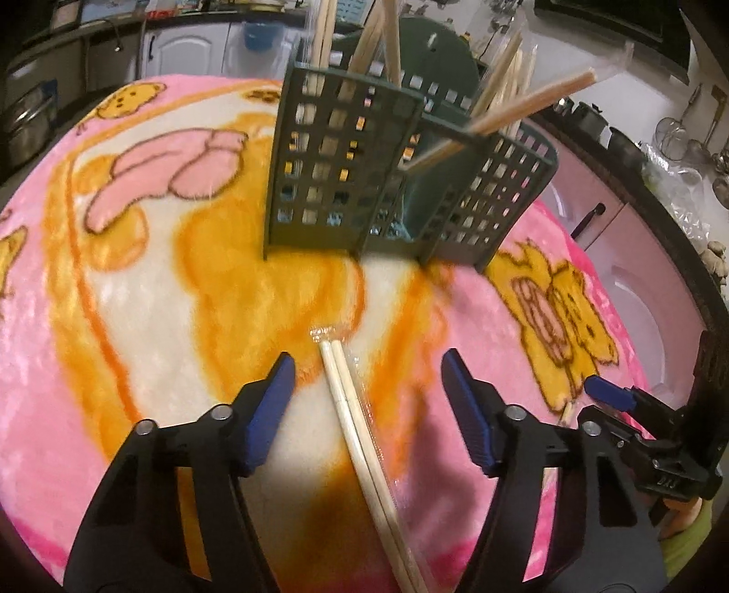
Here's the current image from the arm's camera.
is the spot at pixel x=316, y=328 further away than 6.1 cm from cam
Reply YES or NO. YES
